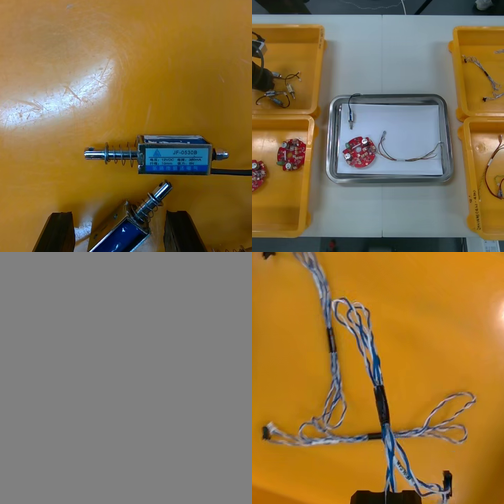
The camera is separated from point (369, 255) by 0.220m.
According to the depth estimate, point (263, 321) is 0.235m from the camera.
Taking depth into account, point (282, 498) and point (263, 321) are 0.156m apart.
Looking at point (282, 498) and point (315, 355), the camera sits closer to point (315, 355).
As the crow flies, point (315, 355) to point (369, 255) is 0.088m.
